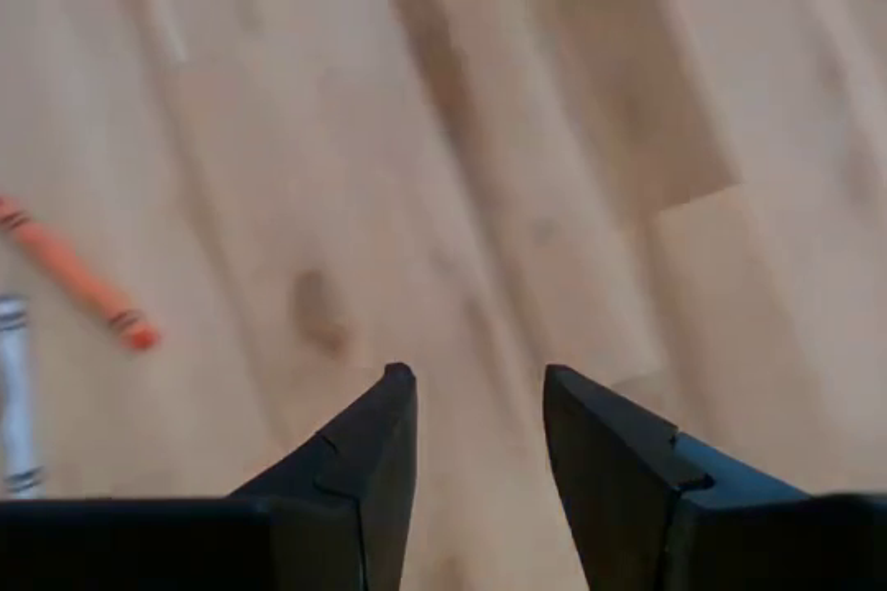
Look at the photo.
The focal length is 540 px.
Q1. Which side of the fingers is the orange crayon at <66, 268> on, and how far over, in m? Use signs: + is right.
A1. -0.15

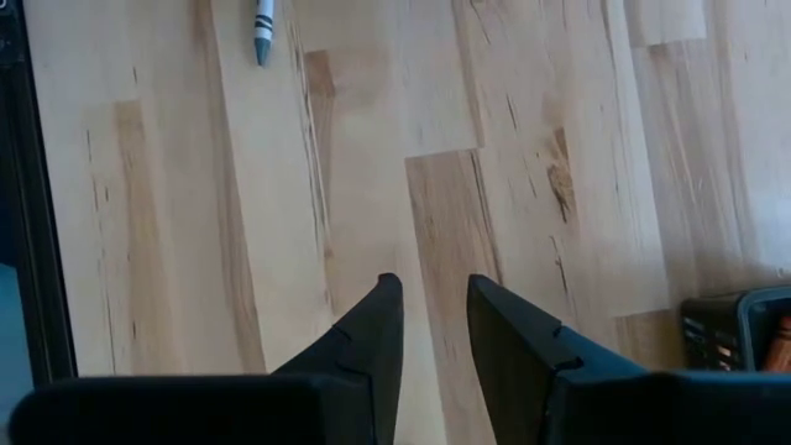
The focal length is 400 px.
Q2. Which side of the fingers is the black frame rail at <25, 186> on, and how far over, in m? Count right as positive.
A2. -0.21

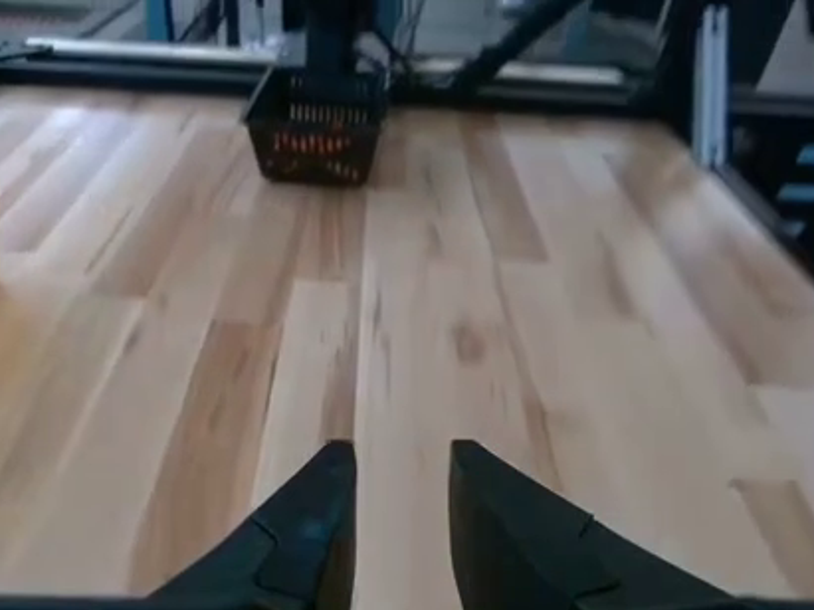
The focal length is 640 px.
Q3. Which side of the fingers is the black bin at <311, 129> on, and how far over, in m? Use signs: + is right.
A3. -0.04

